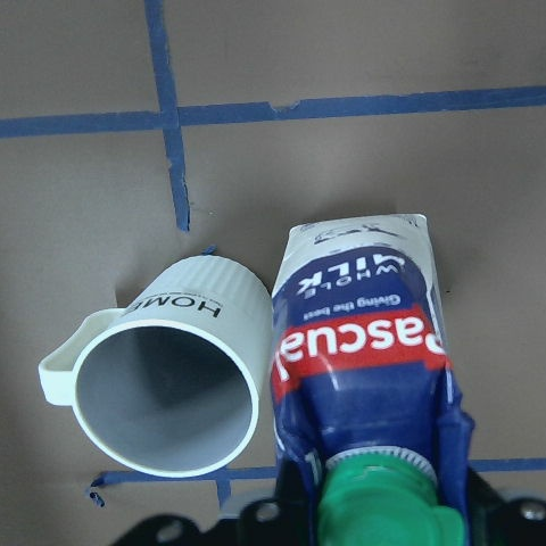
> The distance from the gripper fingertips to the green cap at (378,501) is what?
1.5 in, roughly.
